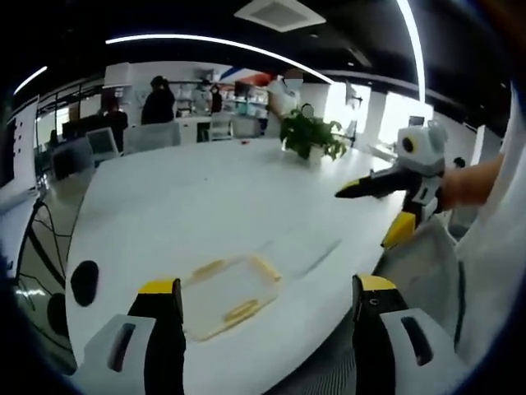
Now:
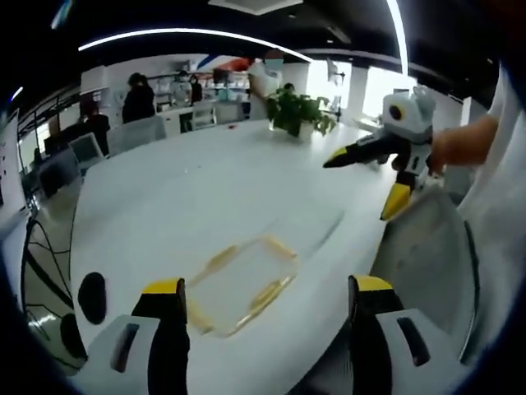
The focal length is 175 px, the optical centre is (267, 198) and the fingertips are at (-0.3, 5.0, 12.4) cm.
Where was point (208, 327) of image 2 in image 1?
[185, 329]
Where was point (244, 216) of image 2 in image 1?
[239, 233]
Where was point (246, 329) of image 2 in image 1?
[219, 338]
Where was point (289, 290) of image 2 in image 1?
[268, 310]
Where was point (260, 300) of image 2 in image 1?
[235, 315]
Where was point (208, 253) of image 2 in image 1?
[198, 262]
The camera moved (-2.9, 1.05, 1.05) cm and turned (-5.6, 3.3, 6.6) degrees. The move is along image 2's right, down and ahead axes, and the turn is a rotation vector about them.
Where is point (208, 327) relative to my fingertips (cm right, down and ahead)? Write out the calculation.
Same point in image 1: (185, 329)
Lens distortion: too large to triangulate
Depth by eye ≈ 18.2 cm
Right of the camera ≈ -8.2 cm
Down from the camera ≈ 17.7 cm
From the fingertips = (right, down, depth) - fingertips = (-8.2, 17.7, 18.2) - (-0.3, 5.0, 12.4) = (-7.9, 12.7, 5.8) cm
If I closed now, would that point be between the fingertips? no
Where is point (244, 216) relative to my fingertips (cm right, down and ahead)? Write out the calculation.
Same point in image 1: (239, 233)
Lens distortion: small
With the camera's turn undone = (239, 233) rotated by (5.6, -3.3, -6.6) degrees = (232, 219)
Shift in x = 232 - 244 = -12 px
Pixels from centre = 232 - 267 = -35 px
Depth = (focal length · move right - pixels from centre · move ahead) / shift = (175 · (-2.9) - (-35) · 1.05) / (-12) = (-507.5 - (-36.75)) / (-12) = -470.75 / (-12) = 39.2 cm
Right of the camera = (x - centre x) · depth / focal length = (244 - 267) · 39.2 / 175 = -5.2 cm
Down from the camera = (y - centre y) · depth / focal length = (216 - 198) · 39.2 / 175 = 4.0 cm
From the fingertips = (right, down, depth) - fingertips = (-5.2, 4.0, 39.2) - (-0.3, 5.0, 12.4) = (-4.9, -1.0, 26.8) cm
If I closed now, would that point be between the fingertips? no
